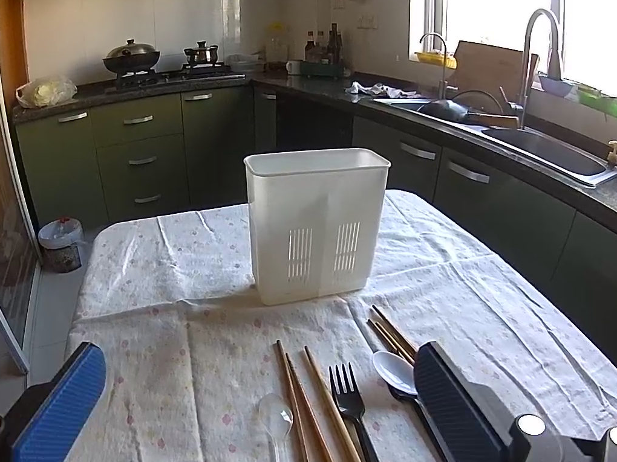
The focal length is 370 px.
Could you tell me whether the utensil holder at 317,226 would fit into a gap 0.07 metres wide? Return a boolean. false
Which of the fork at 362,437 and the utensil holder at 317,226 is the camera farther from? The utensil holder.
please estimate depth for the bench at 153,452 Depth: 25.6 centimetres.
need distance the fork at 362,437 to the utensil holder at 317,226 20.6 centimetres or so.
